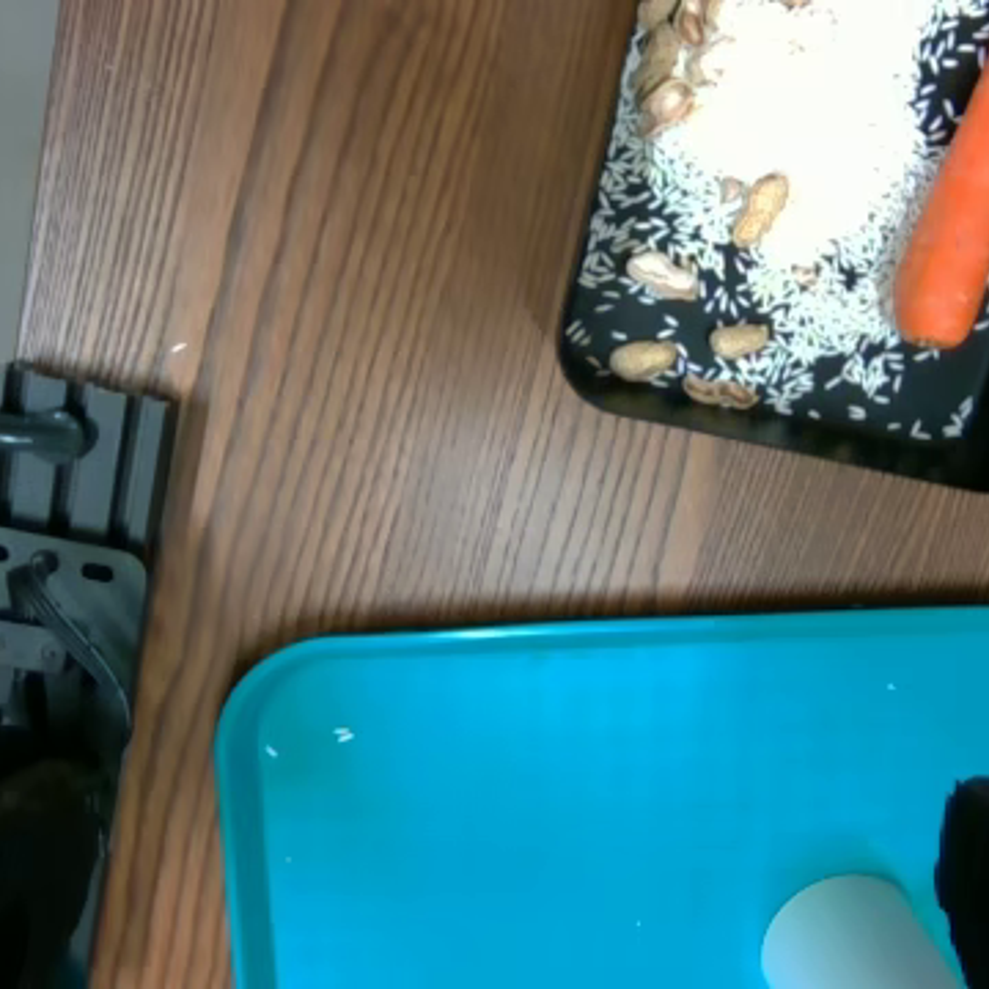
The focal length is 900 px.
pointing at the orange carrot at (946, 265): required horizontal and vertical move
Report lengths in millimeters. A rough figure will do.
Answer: Right by 149 mm, up by 9 mm.
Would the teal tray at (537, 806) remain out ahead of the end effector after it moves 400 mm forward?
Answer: No.
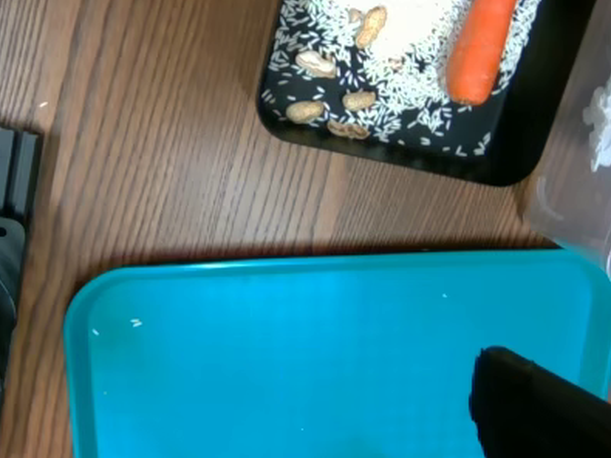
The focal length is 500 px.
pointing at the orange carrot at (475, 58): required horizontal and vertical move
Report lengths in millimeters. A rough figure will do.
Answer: Right by 149 mm, up by 9 mm.
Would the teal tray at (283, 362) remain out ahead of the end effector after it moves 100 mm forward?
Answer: Yes.
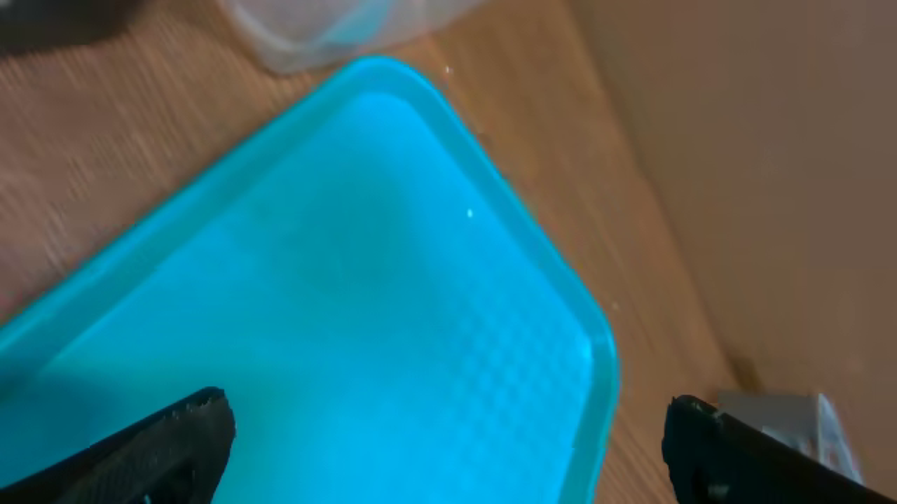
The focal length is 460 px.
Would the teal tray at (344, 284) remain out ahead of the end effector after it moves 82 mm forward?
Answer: Yes.
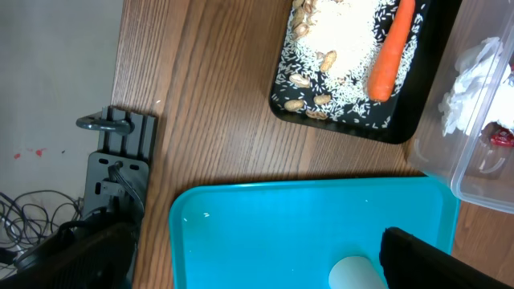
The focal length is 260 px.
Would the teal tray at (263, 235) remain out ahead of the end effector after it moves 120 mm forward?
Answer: Yes.
